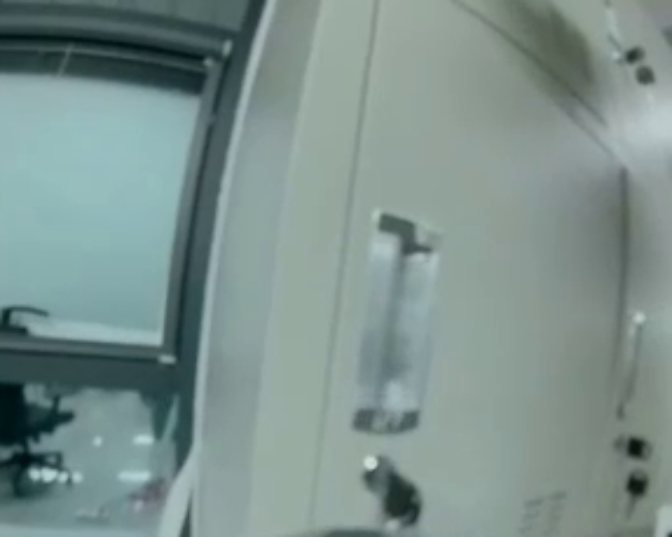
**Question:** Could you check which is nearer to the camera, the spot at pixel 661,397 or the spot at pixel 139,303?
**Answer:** the spot at pixel 661,397

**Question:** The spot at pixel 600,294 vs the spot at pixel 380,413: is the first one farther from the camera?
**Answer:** yes

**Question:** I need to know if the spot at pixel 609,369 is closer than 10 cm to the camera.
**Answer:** no

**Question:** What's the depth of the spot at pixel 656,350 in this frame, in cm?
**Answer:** 32.6 cm

